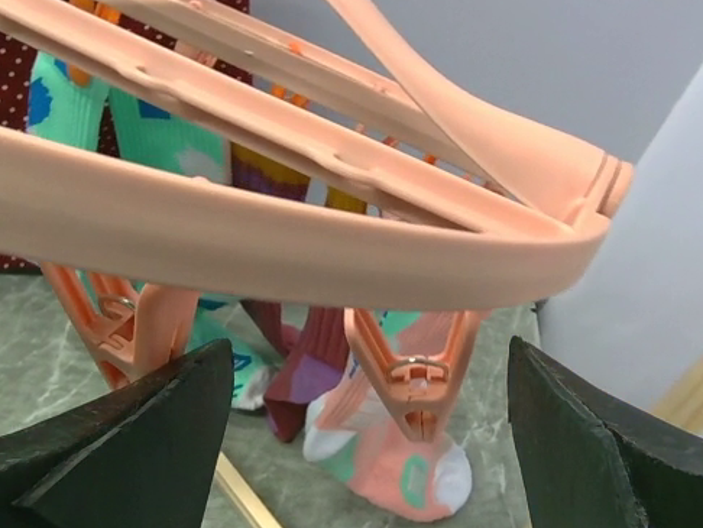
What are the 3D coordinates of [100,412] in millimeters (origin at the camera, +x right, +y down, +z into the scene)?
(-41, 25, 95)

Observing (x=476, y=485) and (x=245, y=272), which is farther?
(x=476, y=485)

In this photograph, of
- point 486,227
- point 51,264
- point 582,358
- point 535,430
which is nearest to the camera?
point 51,264

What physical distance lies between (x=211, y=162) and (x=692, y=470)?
0.40 metres

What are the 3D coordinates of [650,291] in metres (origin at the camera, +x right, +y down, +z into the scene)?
(0.304, 0.028, 0.556)

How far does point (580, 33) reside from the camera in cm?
55.9

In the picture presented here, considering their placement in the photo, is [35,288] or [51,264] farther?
[35,288]

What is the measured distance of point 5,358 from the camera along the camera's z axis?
54.9 centimetres

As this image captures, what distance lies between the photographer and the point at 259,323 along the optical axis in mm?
550

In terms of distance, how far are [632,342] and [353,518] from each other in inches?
12.97

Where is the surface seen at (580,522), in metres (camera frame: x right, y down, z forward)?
(0.037, 0.042, 0.088)

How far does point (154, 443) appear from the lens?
10.1cm

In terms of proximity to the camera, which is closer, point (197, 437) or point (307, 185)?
point (197, 437)

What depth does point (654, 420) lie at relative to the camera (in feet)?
0.29

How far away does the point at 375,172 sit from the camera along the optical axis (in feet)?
0.50

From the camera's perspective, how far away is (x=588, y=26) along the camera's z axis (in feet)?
1.82

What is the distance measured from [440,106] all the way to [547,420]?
0.12 m

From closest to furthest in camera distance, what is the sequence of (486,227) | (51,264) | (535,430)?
(51,264) → (535,430) → (486,227)

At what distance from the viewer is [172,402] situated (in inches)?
4.31

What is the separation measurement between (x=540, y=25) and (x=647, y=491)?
582 mm

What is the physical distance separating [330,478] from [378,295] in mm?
472

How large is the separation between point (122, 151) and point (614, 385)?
1.682 ft

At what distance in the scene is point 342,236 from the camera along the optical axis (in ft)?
0.30
